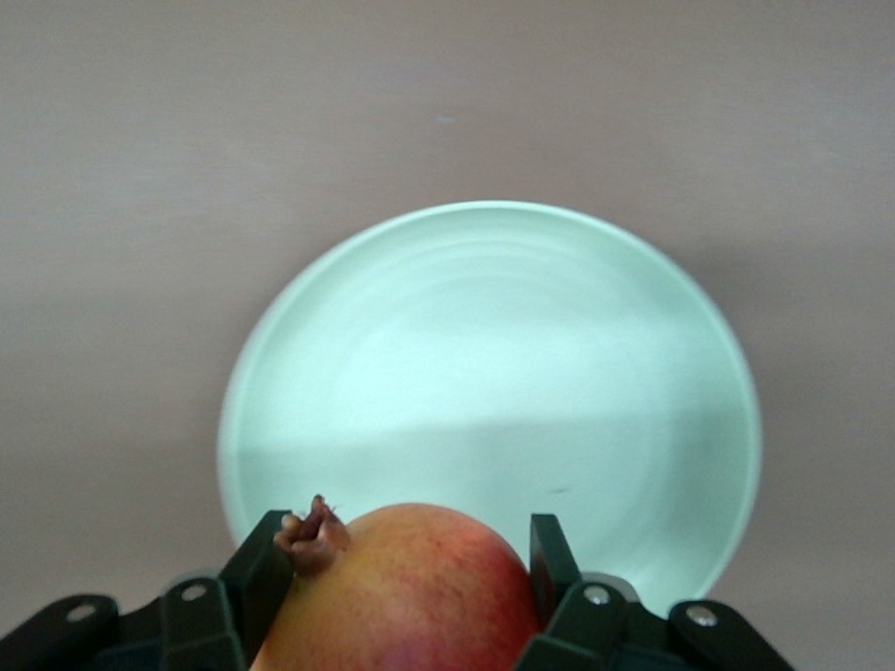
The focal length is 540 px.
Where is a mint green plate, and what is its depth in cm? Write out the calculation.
Position in the image: (501, 362)
Edges: (245, 347), (758, 436)
Size in pixels = √((758 - 245)² + (436 - 347)²) = 521 px
Real size ≈ 21.9 cm
Distance = focal length × real size / size in pixels = 540 × 21.9 / 521 = 22.7 cm
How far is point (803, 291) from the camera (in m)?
0.24
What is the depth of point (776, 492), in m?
0.26
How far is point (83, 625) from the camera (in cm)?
10.0
